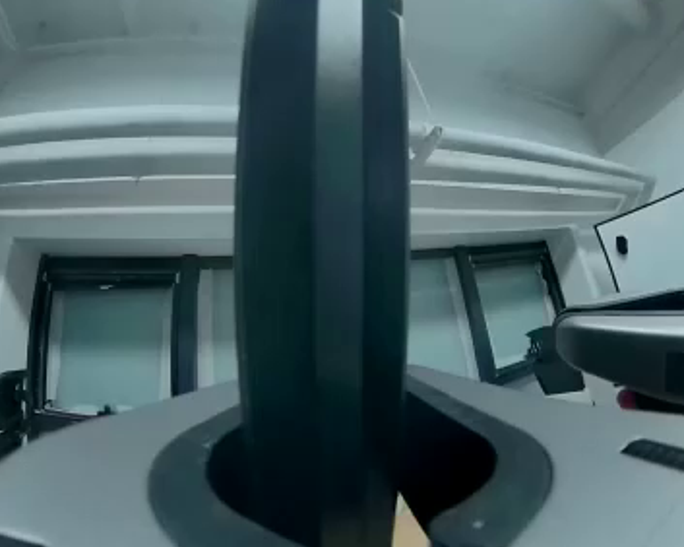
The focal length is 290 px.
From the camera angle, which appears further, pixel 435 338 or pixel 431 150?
pixel 435 338

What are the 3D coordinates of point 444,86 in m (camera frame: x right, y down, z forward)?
(0.777, -1.384, 1.817)

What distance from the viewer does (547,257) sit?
204.0 centimetres

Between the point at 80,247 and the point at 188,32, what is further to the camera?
the point at 188,32

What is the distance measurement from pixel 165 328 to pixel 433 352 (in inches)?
59.29

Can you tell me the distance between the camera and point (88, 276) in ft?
4.333

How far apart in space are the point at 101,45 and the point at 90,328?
1802 mm

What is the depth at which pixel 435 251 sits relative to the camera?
186.6cm

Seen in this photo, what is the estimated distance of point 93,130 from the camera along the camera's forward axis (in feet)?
2.499

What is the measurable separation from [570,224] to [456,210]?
109.9 centimetres

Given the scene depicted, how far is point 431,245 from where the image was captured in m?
1.764

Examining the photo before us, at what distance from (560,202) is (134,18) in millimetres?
3268

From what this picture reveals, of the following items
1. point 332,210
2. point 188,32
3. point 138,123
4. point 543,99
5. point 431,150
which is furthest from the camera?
point 543,99

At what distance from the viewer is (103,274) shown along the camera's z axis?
134.7 cm

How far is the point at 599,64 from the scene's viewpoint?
1.812m

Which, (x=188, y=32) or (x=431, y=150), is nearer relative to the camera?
(x=431, y=150)

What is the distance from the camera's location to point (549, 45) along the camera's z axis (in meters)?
1.672

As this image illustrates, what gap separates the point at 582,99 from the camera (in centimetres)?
225.4

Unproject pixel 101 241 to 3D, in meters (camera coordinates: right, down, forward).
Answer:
(-1.166, -0.113, 1.188)

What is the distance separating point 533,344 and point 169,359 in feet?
6.346

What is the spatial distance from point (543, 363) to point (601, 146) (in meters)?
2.525

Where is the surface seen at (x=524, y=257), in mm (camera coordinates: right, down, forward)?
(1392, -88, 2010)

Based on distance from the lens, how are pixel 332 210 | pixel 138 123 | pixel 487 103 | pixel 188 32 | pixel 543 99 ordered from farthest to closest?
1. pixel 543 99
2. pixel 487 103
3. pixel 188 32
4. pixel 138 123
5. pixel 332 210
